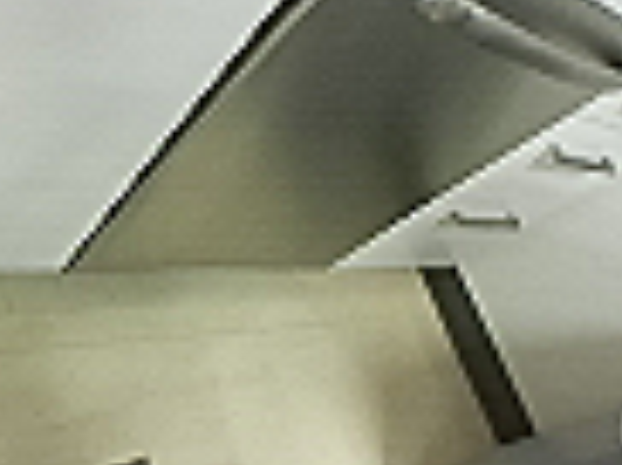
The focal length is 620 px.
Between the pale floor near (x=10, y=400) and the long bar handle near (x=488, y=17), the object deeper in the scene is the pale floor.
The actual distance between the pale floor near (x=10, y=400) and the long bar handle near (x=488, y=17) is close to 0.83 metres.
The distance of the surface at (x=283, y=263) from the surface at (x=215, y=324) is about 0.19 metres.
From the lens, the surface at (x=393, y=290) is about 1.69 metres away.
